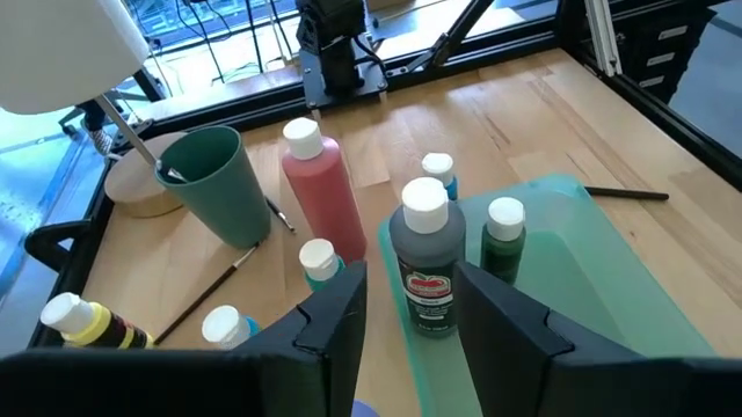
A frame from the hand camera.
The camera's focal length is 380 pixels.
how far in front of the tool tip is the green bottle seen at (503, 236), along the approach
Answer in metres.
0.167 m
How far does the TCP still need to travel forward to reach the level of the dark bottle seen at (428, 261)? Answer in metres.
0.113 m
Horizontal alignment with the dark bottle seen at (428, 261) requires moving which way, left or right?
right
